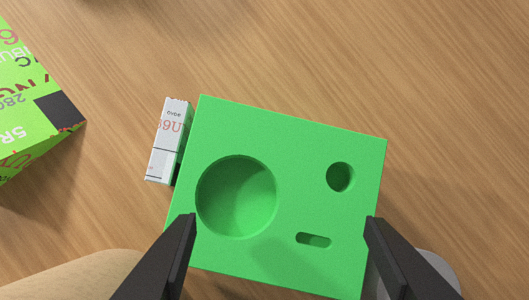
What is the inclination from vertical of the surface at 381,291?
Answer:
around 89 degrees
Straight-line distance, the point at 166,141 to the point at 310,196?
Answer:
around 2.9 inches
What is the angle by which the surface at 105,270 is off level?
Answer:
around 90 degrees
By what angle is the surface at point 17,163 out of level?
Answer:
around 90 degrees
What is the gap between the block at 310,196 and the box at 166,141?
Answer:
around 0.2 inches
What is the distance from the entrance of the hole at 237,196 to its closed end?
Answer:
around 0.5 inches
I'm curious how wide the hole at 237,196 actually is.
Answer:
around 1.5 inches
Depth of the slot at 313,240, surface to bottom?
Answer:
around 0.2 inches
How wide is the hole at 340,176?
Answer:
around 0.6 inches
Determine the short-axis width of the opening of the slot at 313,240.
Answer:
around 0.2 inches
